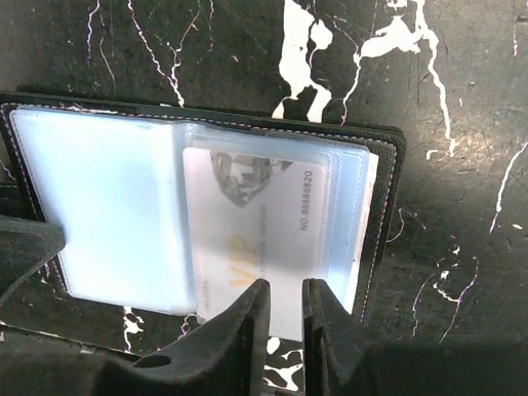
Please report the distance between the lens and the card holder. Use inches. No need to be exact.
Estimated at 6 in.
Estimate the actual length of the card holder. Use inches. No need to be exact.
It's 6 in long.
